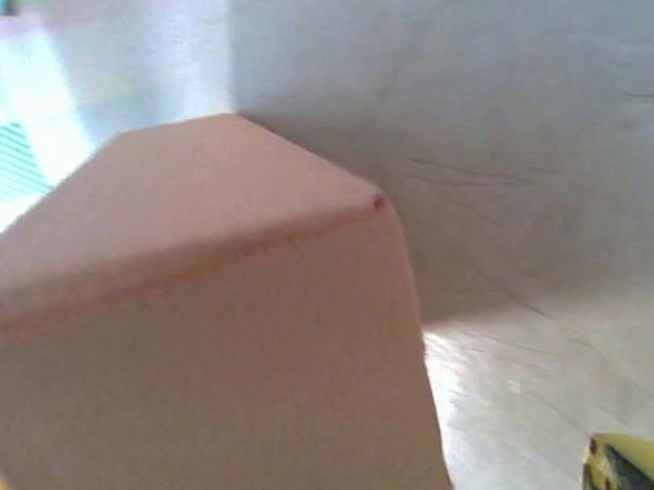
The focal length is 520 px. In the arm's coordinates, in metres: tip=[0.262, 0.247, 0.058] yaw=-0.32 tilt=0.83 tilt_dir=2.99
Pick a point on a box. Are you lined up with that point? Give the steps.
Box: at (212, 385)
Spot straight below the gripper: (525, 337)
Error right in the picture ≈ -0.010 m
Error up in the picture ≈ 0.027 m (as if seen from straight overhead; perspective puts the point's pixel below the landing spot)
Picture right, in the arm's axes = (cos(yaw), sin(yaw)) = (cos(-0.32), sin(-0.32)) = (0.949, -0.315)
Picture up, in the arm's axes = (-sin(yaw), cos(yaw)) = (0.315, 0.949)
Move = error right × picture right + error up × picture up = -0.010 × (0.949, -0.315) + 0.027 × (0.315, 0.949) = (-0.001, 0.029) m
Goal = tip + move = (0.262, 0.247) + (-0.001, 0.029) = (0.261, 0.276) m
Length of the move = √((-0.001)² + 0.029²) = 0.029 m
Lined up (within 0.02 m)? 0.029 ≥ 0.02, so no
